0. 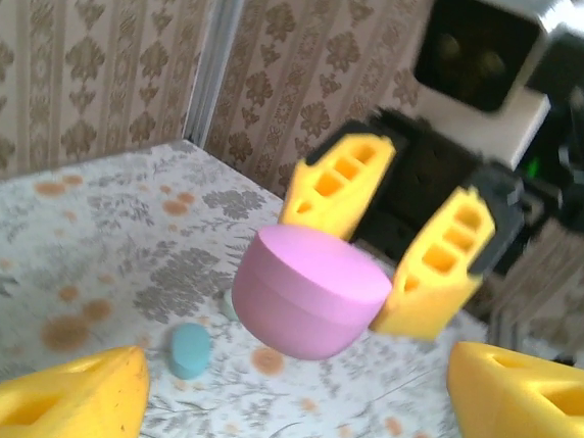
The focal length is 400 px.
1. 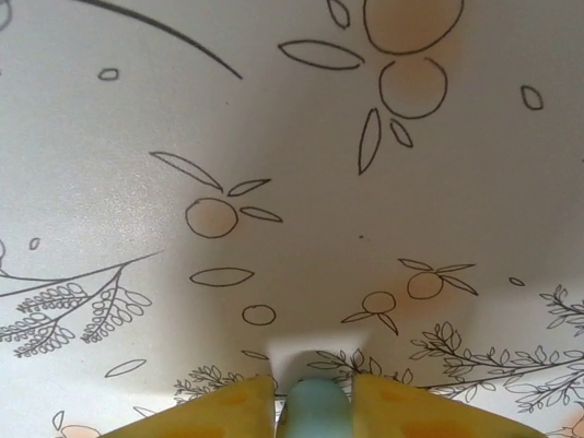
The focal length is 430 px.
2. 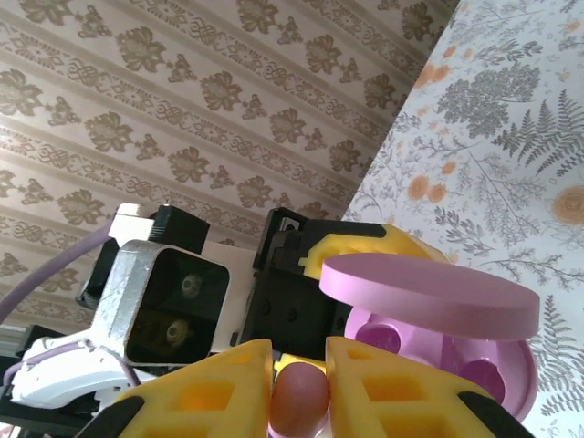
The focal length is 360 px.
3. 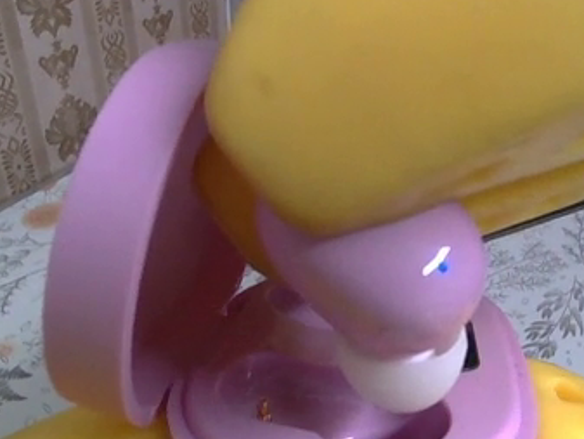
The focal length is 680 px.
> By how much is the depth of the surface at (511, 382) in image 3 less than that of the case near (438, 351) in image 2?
1.4 in.
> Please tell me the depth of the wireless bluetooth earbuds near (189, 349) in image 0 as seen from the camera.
Approximately 16.4 in.
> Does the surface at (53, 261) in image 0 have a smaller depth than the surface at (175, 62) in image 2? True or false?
True.
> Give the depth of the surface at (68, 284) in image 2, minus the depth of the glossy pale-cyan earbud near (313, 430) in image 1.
21.8 in.
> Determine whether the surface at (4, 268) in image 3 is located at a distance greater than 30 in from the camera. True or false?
False.
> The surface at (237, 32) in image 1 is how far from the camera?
Approximately 2.2 in.
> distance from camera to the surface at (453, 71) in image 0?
Approximately 6.2 in.
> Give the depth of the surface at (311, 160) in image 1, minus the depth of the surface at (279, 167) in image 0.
-31.4 in.
